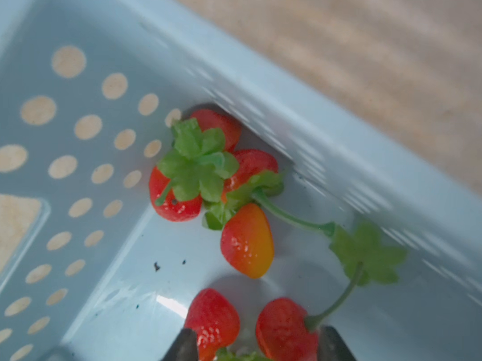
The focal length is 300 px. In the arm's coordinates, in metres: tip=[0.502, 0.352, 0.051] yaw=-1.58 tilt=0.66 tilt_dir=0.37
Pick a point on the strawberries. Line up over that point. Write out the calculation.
Strawberries: pixel (247, 240)
Going straight down, the gripper lands at: (275, 307)
Error right in the image ≈ -0.008 m
Error up in the image ≈ 0.025 m
Image right, in the arm's axes = (cos(yaw), sin(yaw)) = (cos(-1.58), sin(-1.58)) = (-0.009, -1.000)
Image up, in the arm's axes = (-sin(yaw), cos(yaw)) = (1.000, -0.009)
Move = error right × image right + error up × image up = -0.008 × (-0.009, -1.000) + 0.025 × (1.000, -0.009) = (0.025, 0.008) m
New position = tip + move = (0.502, 0.352) + (0.025, 0.008) = (0.527, 0.360) m
Length of the move = √(0.025² + 0.008²) = 0.026 m
Lined up already (within 0.02 m)? 0.026 ≥ 0.02, so no
